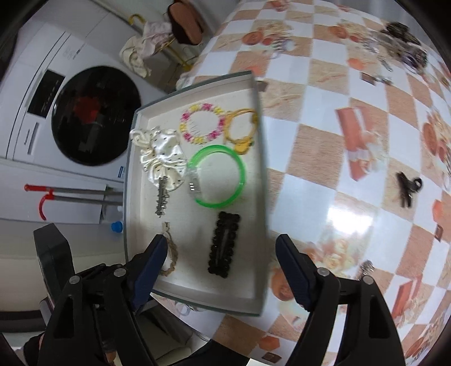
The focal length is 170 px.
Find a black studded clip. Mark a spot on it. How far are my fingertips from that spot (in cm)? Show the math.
Where the fingertips would meet: pixel (222, 240), depth ≈ 12.9 cm
Black studded clip: pixel (224, 243), depth ≈ 19.8 cm
Forward = object depth − fingertip depth = 19.8 − 12.9 = 6.9 cm
Right of the fingertips ≈ 0.3 cm
Down from the fingertips ≈ 2.4 cm
Distance = √(forward² + right² + down²) = √(6.9² + 0.3² + 2.4²) = 7.3 cm
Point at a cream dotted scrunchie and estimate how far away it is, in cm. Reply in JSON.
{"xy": [162, 160], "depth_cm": 21.8}
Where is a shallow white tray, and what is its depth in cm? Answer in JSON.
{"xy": [262, 197], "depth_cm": 19.3}
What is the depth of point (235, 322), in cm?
18.9
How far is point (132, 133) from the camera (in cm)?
21.5
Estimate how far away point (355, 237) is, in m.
0.147
